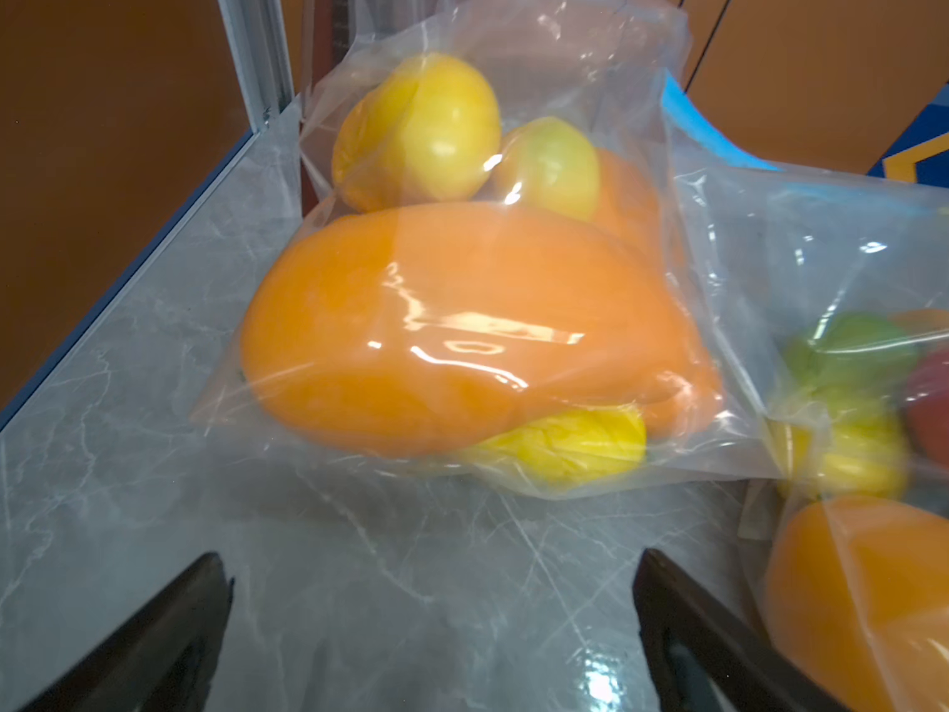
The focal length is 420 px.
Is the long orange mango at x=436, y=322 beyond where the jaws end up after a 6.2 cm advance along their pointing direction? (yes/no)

no

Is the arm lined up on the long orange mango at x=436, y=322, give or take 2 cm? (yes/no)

no

